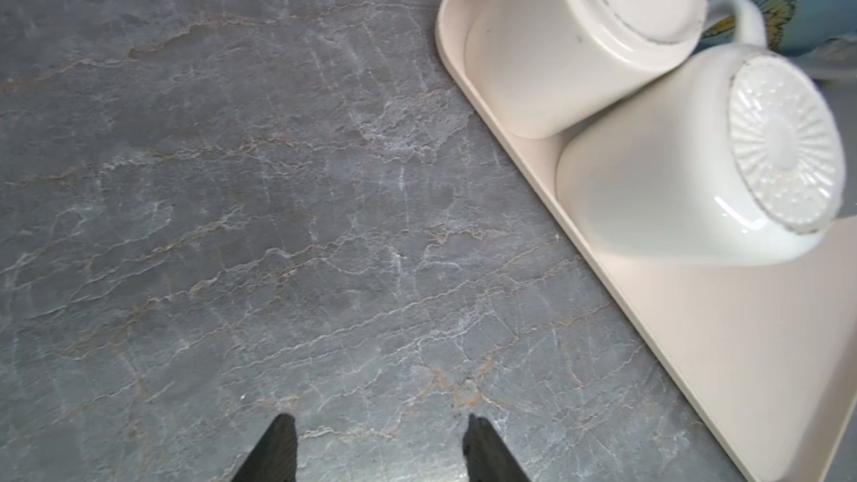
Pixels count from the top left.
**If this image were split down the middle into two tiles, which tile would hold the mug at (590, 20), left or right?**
right

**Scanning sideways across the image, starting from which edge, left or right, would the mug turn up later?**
left

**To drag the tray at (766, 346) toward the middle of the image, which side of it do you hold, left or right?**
left

